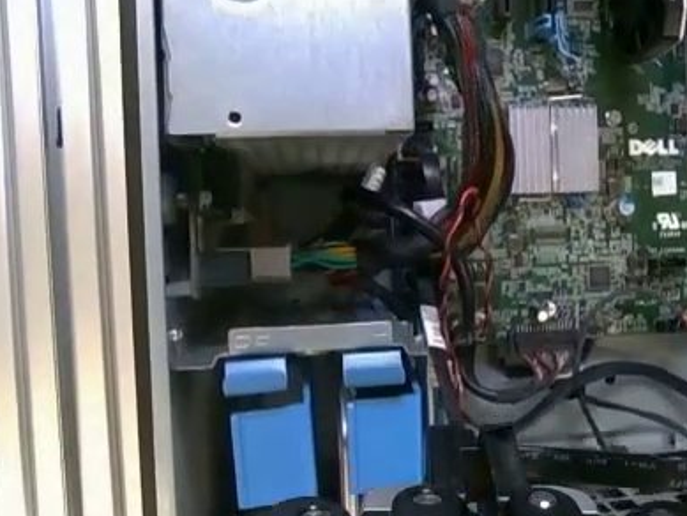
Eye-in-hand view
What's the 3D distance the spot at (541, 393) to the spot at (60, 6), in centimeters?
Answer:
~29.1cm
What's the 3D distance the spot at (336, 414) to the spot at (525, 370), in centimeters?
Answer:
~16.0cm
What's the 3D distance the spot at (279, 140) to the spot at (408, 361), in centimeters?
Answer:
~7.0cm
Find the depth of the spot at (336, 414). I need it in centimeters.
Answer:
It's 20.1cm away.
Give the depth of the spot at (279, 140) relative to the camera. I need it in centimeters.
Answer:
I'd say 18.9cm.
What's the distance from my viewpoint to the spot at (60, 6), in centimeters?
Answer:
I'd estimate 33.3cm.
